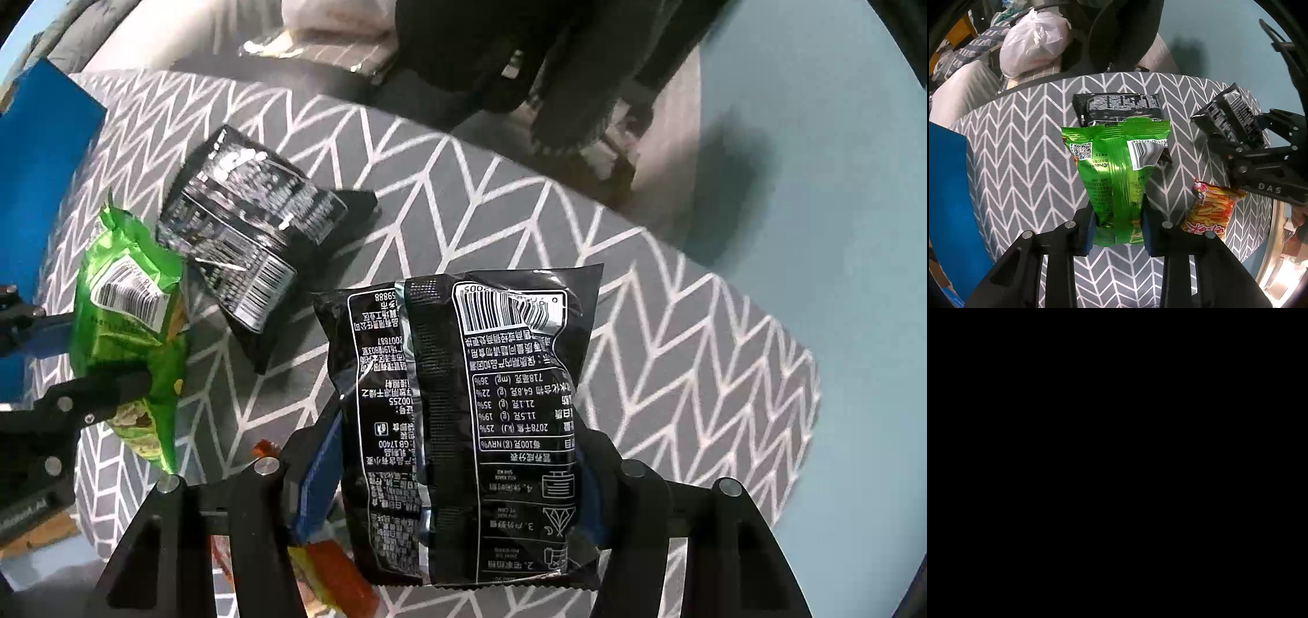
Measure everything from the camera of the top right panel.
(1) In this picture, how far from the camera is the orange-red snack bag seen at [1211, 208]? I need it in centimetres. Format: JSON
Solution: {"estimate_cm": 12.8}
(2) Is the green snack bag seen at [1116, 166] farther from the camera than the grey chevron tablecloth seen at [1019, 152]? Format: JSON
Solution: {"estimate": false}
(3) Does the surface at [1224, 181] lie beyond 31 centimetres of the camera? Format: JSON
Solution: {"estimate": false}
(4) How far off is the surface at [1150, 198] from whoever took this picture? I need it in centimetres. Format: JSON
Solution: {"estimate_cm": 16.6}
